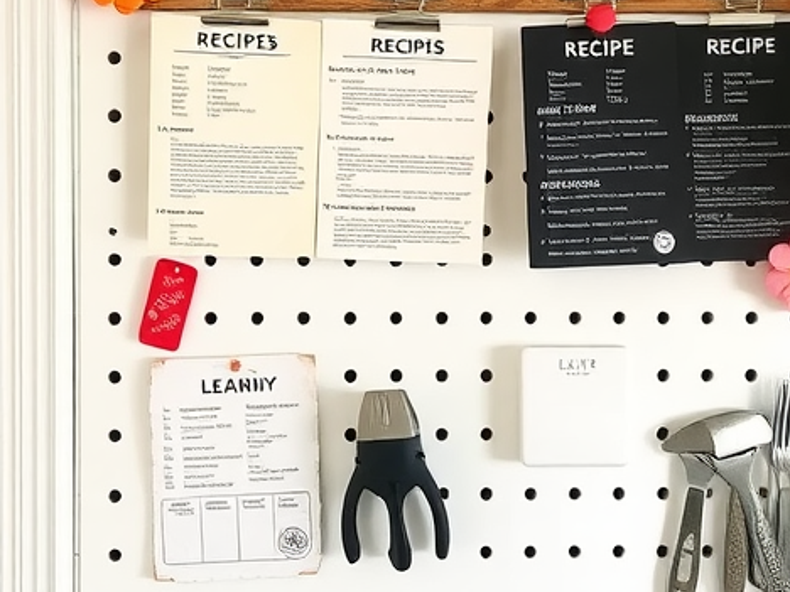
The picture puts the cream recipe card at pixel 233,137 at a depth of 168 centimetres.
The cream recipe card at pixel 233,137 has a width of 13 centimetres.
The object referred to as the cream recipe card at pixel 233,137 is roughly 18 centimetres long.
